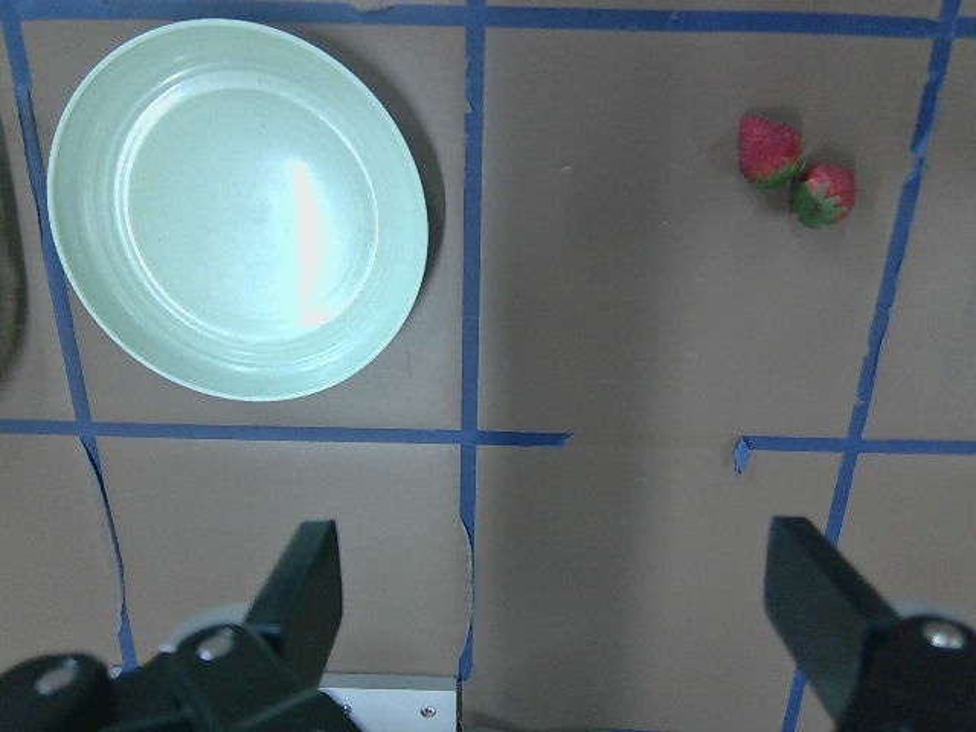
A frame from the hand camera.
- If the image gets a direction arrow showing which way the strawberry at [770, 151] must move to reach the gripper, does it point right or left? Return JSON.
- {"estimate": "left"}
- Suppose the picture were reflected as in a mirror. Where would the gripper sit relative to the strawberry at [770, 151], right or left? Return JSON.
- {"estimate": "right"}
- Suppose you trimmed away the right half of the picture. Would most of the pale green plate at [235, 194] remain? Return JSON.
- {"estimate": "yes"}
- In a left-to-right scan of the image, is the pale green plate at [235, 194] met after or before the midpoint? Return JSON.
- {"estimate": "before"}
